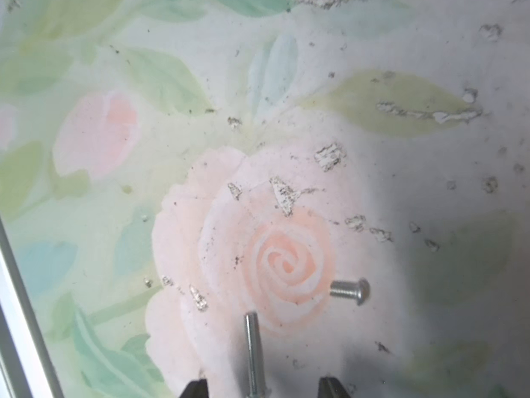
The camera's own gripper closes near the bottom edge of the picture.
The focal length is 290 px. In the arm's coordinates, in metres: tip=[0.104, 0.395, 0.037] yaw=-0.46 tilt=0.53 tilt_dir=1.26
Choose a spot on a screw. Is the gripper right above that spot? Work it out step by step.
Screw: pixel (355, 290)
Going straight down, the gripper lands at: (262, 360)
Gap right in the picture: about 0.039 m
Gap up in the picture: about 0.028 m
Picture right, in the arm's axes = (cos(yaw), sin(yaw)) = (cos(-0.46), sin(-0.46)) = (0.896, -0.444)
Picture up, in the arm's axes = (-sin(yaw), cos(yaw)) = (0.444, 0.896)
Move = gap right * picture right + gap up * picture up = 0.039 * (0.896, -0.444) + 0.028 * (0.444, 0.896) = (0.047, 0.008) m
Goal = tip + move = (0.104, 0.395) + (0.047, 0.008) = (0.151, 0.403) m
Length of the move = sqrt(0.047^2 + 0.008^2) = 0.048 m
Lined up (within 0.02 m)? 0.048 >= 0.02, so no
